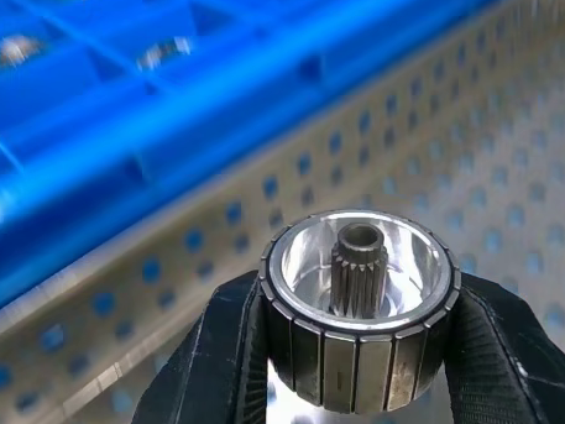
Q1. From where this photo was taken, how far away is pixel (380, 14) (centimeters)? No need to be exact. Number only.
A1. 17

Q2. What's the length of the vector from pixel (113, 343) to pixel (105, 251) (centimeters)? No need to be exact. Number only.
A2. 3

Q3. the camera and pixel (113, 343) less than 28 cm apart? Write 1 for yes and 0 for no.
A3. 1

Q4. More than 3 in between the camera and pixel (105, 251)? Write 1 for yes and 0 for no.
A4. 1

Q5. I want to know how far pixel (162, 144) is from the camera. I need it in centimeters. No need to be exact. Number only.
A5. 13

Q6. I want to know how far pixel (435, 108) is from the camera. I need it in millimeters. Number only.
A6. 207

